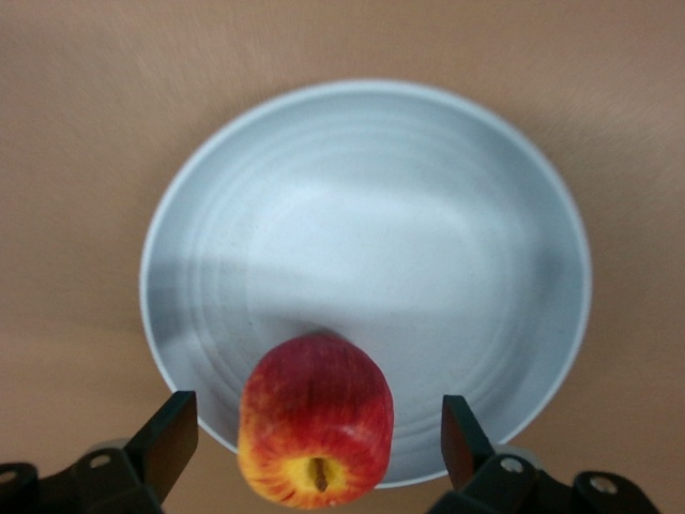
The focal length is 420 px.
Operator: How should the TCP move, along its own three axes, to reach the light blue plate at [376, 245] in millimetres? Number only. Positive means right and down and forward.
Robot: [24, -67, 37]
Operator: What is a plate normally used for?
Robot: Holding or serving food.
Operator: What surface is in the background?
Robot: It is a plain tan or brown surface.
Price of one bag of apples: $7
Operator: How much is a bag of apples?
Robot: A bag of apples costs $7.
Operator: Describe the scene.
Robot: A pale, round plate sits on a plain tan surface. A red and yellow apple is in front of it, near the bottom of the view. Two dark gripper fingers reach in from the bottom corners.
